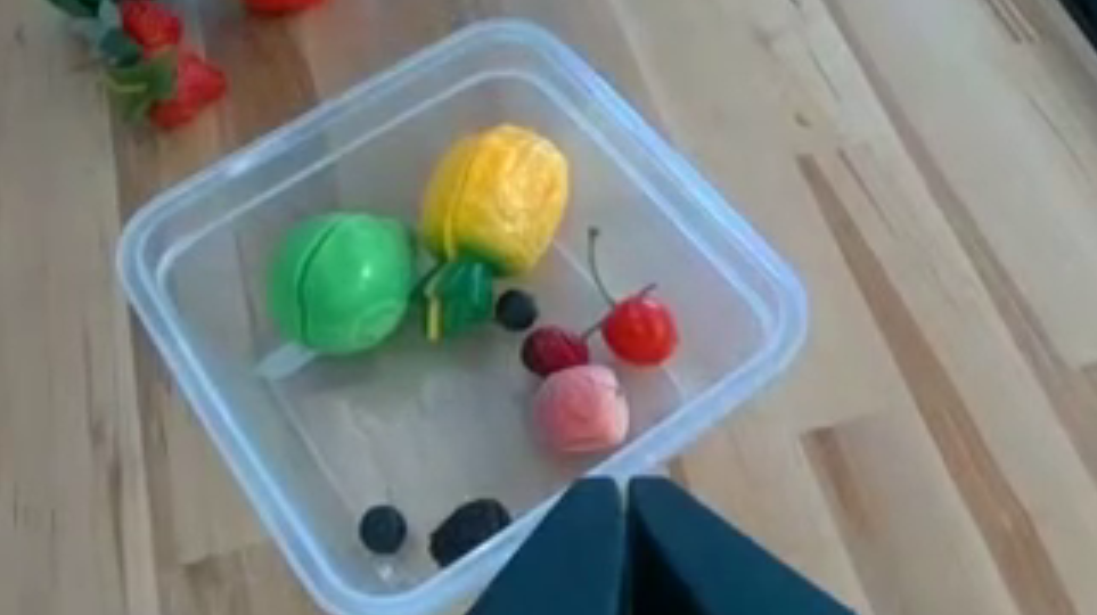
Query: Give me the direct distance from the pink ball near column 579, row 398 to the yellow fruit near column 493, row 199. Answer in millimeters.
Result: 76 mm.
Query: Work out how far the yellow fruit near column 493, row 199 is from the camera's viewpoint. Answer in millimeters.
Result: 392 mm.
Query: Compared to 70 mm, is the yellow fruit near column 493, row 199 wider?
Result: No.
